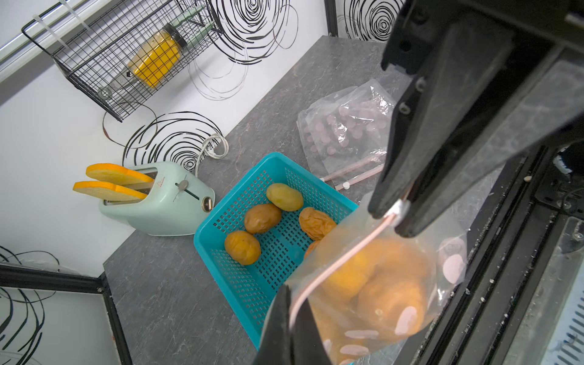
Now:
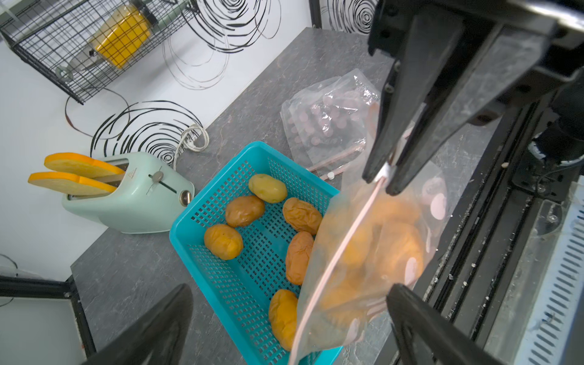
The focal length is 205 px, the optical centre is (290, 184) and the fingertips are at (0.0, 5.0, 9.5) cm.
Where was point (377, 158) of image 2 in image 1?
[390, 192]
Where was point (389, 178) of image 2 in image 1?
[401, 215]
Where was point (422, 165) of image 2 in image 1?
[445, 207]
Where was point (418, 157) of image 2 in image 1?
[441, 197]
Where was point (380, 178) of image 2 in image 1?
[390, 214]
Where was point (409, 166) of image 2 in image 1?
[429, 206]
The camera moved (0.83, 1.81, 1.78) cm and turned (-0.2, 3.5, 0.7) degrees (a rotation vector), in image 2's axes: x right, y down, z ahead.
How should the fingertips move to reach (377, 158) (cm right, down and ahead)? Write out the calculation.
In image 1: (390, 192)
Lens distortion: small
Corrected for the turn = (390, 192) rotated by (0.2, -3.5, -0.7) degrees = (375, 190)
Disparity in y = 190 - 158 = 32 px
Pixels from centre = 190 - 184 = 6 px
Depth = (focal length · move down - pixels from centre · move ahead) / disparity = (205 · 1.81 - 6 · 1.78) / 32 = (371.05 - 10.68) / 32 = 360.37 / 32 = 11.3 cm
Right of the camera = (x - centre x) · depth / focal length = (377 - 290) · 11.3 / 205 = 4.8 cm
Down from the camera = (y - centre y) · depth / focal length = (158 - 184) · 11.3 / 205 = -1.4 cm
Offset = (right, down, depth) - fingertips = (4.8, -1.4, 11.3) - (0.0, 5.0, 9.5) = (4.8, -6.4, 1.8) cm
Is that point where the fingertips would close? no
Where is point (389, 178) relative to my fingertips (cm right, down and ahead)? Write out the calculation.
In image 1: (401, 215)
Lens distortion: small, but non-square pixels can throw off triangulation
Depth by eye ≈ 11.8 cm
Right of the camera = (x - centre x) · depth / focal length = (389 - 290) · 11.8 / 205 = 5.7 cm
Down from the camera = (y - centre y) · depth / focal length = (178 - 184) · 11.8 / 205 = -0.3 cm
Offset = (right, down, depth) - fingertips = (5.7, -0.3, 11.8) - (0.0, 5.0, 9.5) = (5.7, -5.3, 2.3) cm
Is that point where the fingertips would close? no
